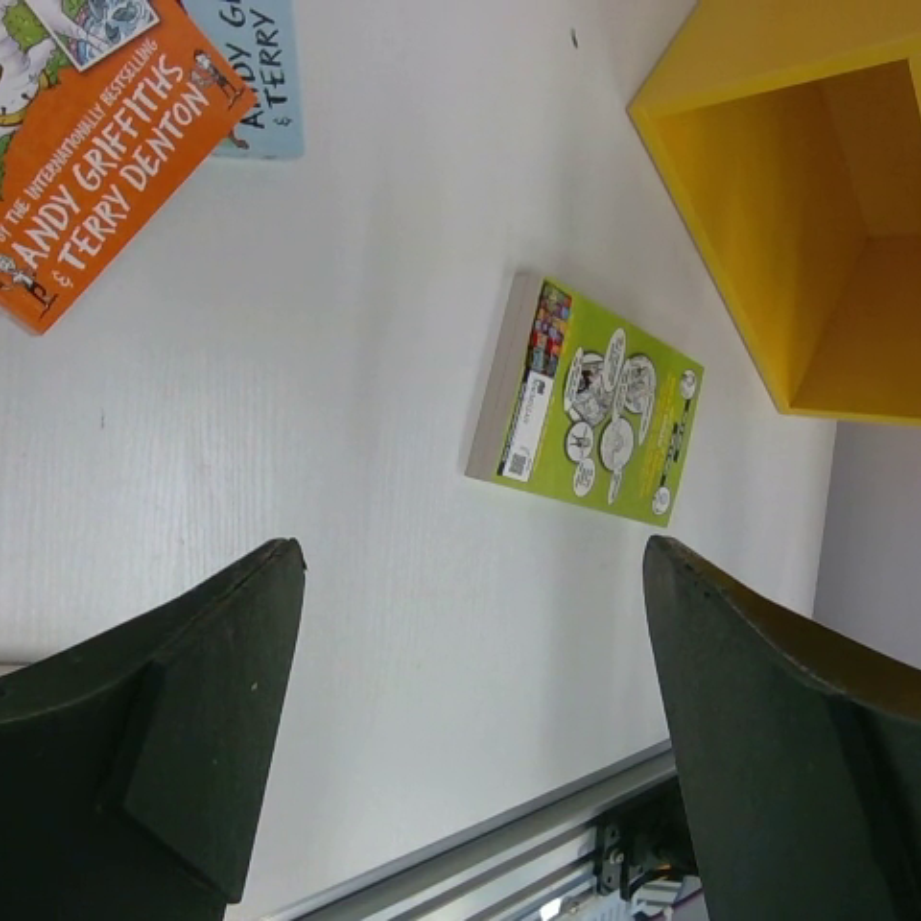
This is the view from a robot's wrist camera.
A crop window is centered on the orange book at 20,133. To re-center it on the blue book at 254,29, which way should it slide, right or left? right
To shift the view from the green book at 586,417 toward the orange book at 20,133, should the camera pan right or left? left
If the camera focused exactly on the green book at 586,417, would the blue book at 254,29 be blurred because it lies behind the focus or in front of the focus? in front of the focus
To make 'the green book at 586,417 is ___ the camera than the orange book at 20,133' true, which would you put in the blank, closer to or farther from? farther from
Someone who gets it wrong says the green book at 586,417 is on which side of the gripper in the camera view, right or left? left
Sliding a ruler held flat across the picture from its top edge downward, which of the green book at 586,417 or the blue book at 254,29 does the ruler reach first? the blue book
